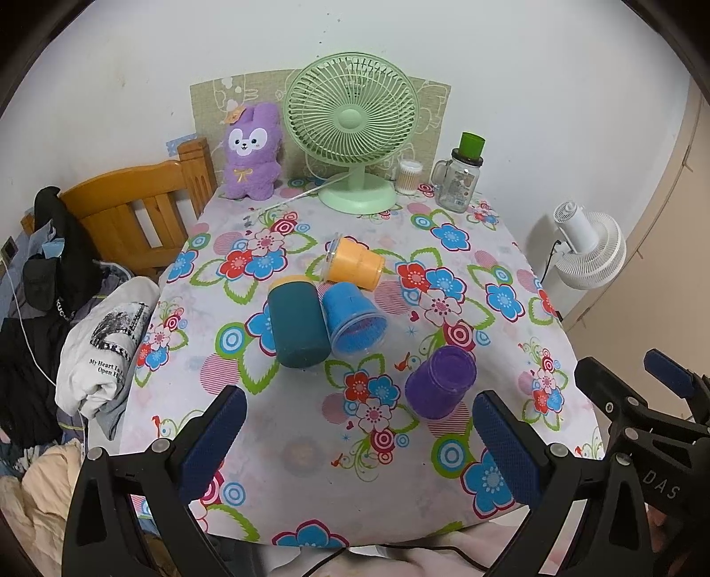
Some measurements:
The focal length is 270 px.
From the lens, the purple cup at (440, 382) is about 25 cm away.
Measured from the camera, the floral counter at (497, 248) is 52 cm away.
Measured from the camera, the farther of the point at (415, 252) and the point at (301, 336) is the point at (415, 252).
Measured from the camera, the point at (554, 258) is 70 cm away.
The distance between the lens and the point at (451, 460) is 27 cm.
The floral counter at (497, 248) and the purple cup at (440, 382) sit about 40 cm from each other.
The point at (162, 405) has a depth from the camera of 27 cm.
The distance between the camera and the point at (406, 387) comes out to 31 cm.
